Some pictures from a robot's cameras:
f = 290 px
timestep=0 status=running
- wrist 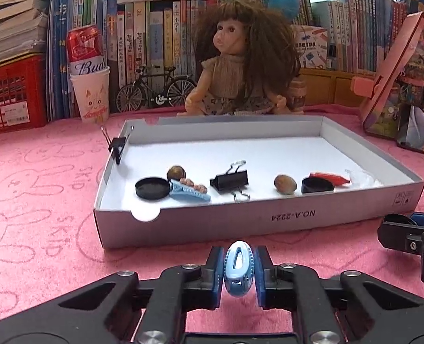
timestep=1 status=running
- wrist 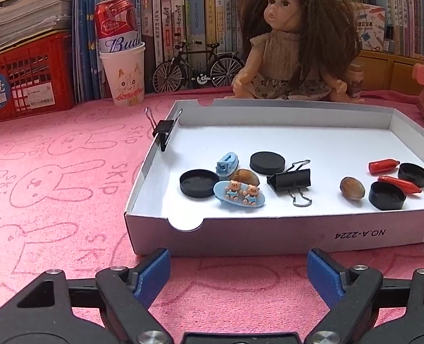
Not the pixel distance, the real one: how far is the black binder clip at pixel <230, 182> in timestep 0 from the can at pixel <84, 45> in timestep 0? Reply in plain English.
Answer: Straight line: 37.2 centimeters.
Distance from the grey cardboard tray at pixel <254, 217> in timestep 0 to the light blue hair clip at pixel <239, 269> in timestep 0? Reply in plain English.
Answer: They're about 8.6 centimeters apart.
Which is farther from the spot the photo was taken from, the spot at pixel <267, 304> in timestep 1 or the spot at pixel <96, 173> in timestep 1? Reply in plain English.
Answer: Looks like the spot at pixel <96, 173> in timestep 1.
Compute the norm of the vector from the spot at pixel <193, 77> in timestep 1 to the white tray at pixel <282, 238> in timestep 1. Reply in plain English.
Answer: My estimate is 41.9 centimeters.
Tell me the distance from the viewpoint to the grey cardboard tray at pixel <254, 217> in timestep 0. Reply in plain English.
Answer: It's 21.5 centimeters away.
